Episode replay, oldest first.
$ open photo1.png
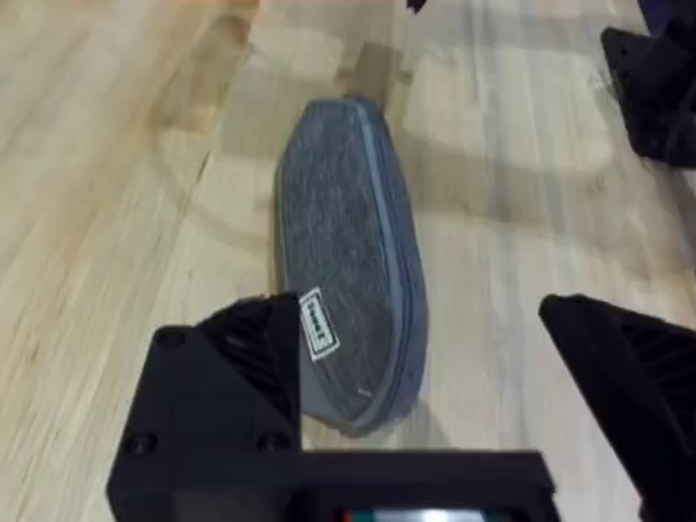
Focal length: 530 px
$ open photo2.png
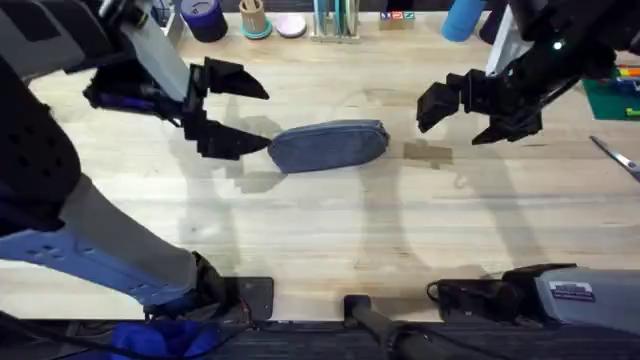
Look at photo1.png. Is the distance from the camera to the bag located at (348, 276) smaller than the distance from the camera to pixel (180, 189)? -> Yes
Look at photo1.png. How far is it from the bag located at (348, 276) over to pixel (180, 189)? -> 6.6 in
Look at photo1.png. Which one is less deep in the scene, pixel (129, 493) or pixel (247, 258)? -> Pixel (129, 493)
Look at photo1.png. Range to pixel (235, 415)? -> 4.3 in
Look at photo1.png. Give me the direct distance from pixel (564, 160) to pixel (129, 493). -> 19.2 in
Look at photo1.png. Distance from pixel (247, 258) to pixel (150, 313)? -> 2.9 in
